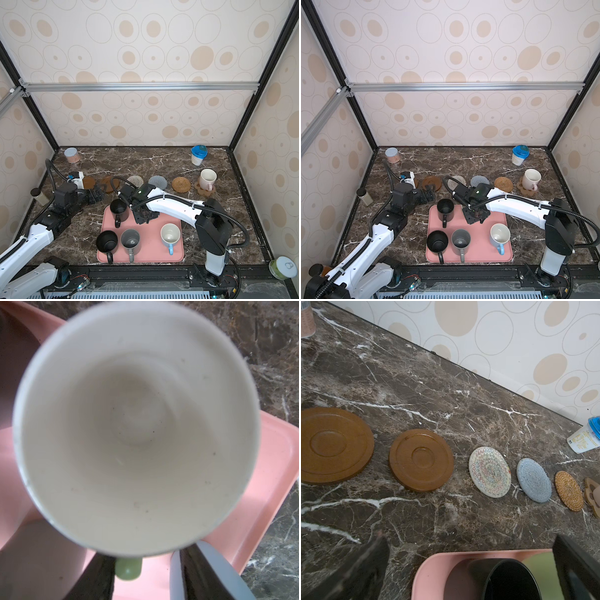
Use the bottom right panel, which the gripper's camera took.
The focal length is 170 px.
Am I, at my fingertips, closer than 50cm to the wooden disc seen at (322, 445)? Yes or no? Yes.
